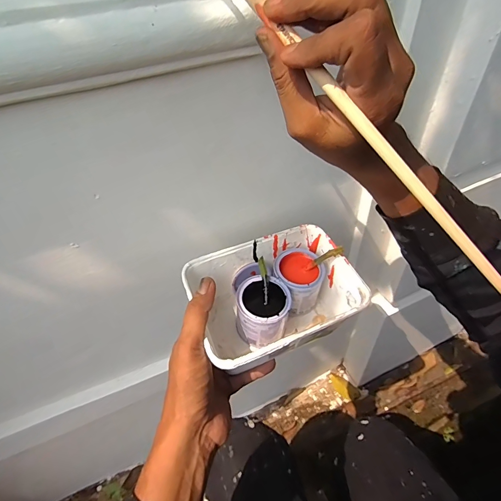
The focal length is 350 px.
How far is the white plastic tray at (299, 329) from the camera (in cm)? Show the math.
Opposite edges: (205, 345), (370, 289)
True span: about 19.0 cm
Apparent span = sqrt((370 - 205)^2 + (345 - 289)^2) = 174 px
Distance = focal length * true span / apparent span = 350 * 19.0 / 174 = 38.2 cm
